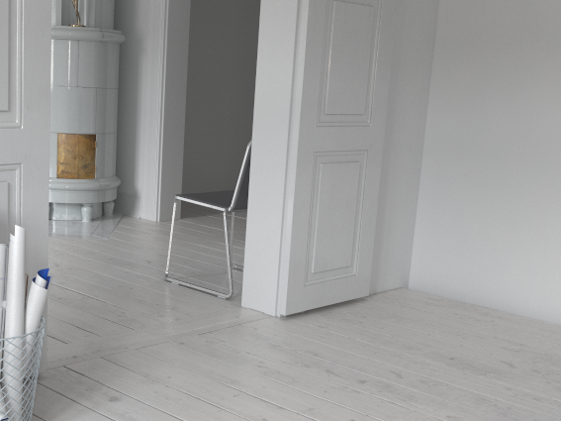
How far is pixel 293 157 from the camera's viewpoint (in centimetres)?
393

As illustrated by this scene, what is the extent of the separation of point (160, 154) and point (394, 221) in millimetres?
2257

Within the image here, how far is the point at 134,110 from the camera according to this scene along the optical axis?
21.3ft

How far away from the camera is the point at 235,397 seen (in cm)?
301

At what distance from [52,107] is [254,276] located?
2.54 meters

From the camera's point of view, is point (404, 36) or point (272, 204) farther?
point (404, 36)

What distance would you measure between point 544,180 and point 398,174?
726mm

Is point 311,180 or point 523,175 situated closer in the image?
point 311,180

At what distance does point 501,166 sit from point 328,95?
3.53 ft

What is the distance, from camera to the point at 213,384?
10.2 ft

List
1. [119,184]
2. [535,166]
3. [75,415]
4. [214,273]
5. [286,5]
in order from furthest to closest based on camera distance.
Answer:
[119,184], [214,273], [535,166], [286,5], [75,415]

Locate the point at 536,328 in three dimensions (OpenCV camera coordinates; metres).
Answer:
(1.21, 0.56, 4.23)

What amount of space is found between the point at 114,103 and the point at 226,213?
7.45 feet

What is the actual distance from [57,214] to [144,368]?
125 inches

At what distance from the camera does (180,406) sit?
289cm

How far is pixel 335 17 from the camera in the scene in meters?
3.98

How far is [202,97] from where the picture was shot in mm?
7723

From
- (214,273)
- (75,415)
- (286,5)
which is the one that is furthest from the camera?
(214,273)

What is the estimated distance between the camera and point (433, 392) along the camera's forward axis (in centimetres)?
323

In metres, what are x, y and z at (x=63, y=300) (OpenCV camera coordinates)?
(-1.03, 0.43, 4.09)

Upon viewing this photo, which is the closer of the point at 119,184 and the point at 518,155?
the point at 518,155

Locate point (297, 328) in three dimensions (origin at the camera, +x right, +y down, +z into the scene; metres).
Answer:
(0.08, 0.53, 3.92)

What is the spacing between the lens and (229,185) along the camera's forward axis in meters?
8.15
